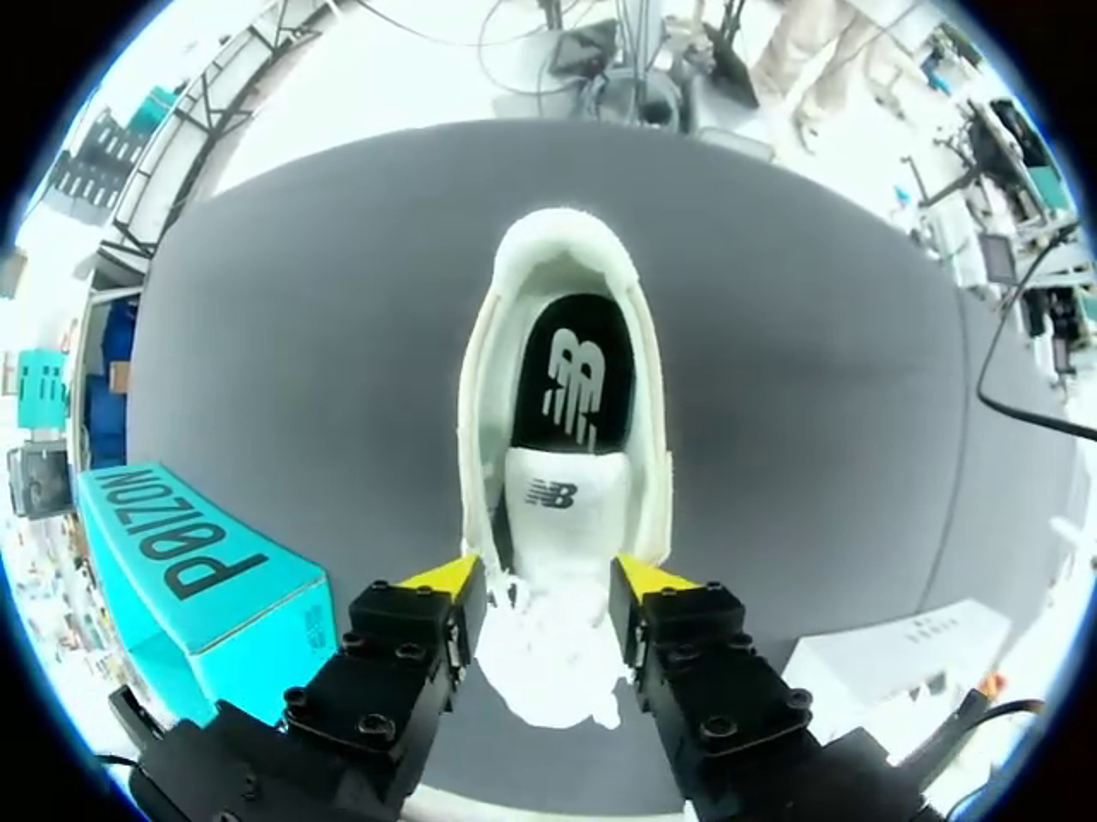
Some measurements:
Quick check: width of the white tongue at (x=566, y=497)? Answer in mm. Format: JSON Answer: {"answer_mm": 48}
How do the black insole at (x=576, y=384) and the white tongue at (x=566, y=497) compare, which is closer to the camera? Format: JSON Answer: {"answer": "white tongue"}
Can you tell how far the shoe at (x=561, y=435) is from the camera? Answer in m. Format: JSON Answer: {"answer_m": 0.181}
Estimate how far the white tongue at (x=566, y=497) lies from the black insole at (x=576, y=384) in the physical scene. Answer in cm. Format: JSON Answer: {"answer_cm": 6.3}
